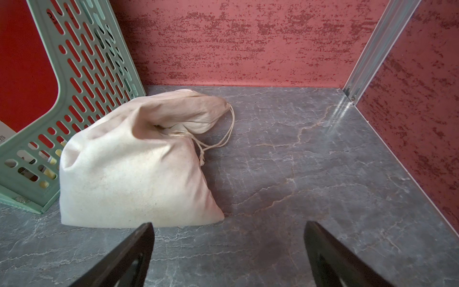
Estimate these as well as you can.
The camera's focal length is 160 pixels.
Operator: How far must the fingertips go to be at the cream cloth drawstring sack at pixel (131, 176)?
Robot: About 3.6 in.
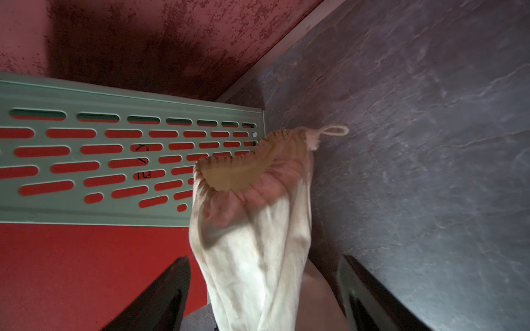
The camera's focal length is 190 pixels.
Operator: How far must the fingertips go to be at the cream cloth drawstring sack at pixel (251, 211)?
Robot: About 1.1 in.
